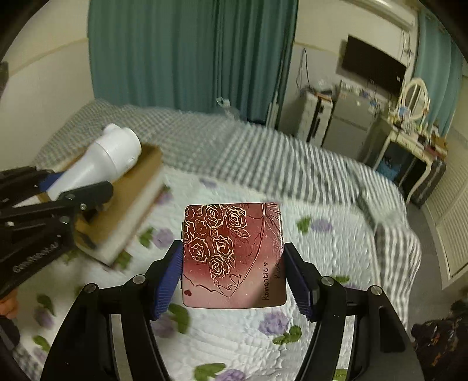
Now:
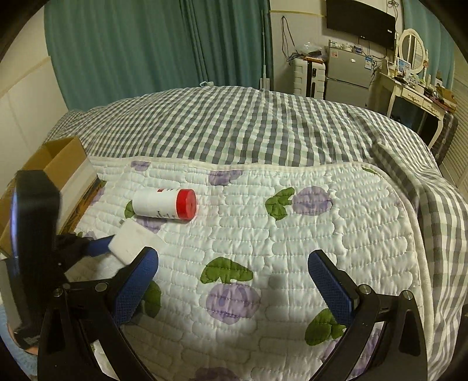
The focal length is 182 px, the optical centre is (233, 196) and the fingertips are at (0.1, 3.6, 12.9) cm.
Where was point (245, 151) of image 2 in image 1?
[284, 190]
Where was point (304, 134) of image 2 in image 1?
[318, 183]
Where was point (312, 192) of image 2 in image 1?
[321, 221]
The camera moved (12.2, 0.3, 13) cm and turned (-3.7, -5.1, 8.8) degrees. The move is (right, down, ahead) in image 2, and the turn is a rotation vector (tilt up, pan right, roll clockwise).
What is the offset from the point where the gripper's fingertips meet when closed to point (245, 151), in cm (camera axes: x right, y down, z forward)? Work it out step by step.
In image 1: (284, 190)
Lens distortion: small
Corrected for the turn = (284, 190) rotated by (3.7, 5.1, -8.8) degrees = (300, 169)
Shift in x = 300 − 245 = 55 px
Pixels from centre = 300 − 233 = 67 px
Depth = (focal length × move right − pixels from centre × move ahead) ÷ shift = (182 × 12.2 − 67 × 13) ÷ 55 = (2220.4 − 871) ÷ 55 = 1349.4 ÷ 55 = 24.5 cm
Right of the camera ≈ 1.7 cm
Down from the camera ≈ -6.2 cm
From the fingertips = (right, down, depth) − fingertips = (1.7, -6.2, 24.5) − (0.1, 3.6, 12.9) = (1.6, -9.8, 11.6) cm
Between the fingers? no
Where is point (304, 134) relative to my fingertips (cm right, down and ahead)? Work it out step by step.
In image 1: (318, 183)
Lens distortion: too large to triangulate
Depth by eye ≈ 24.7 cm
Right of the camera ≈ 10.6 cm
Down from the camera ≈ -9.3 cm
From the fingertips = (right, down, depth) − fingertips = (10.6, -9.3, 24.7) − (0.1, 3.6, 12.9) = (10.5, -12.9, 11.8) cm
Between the fingers? no
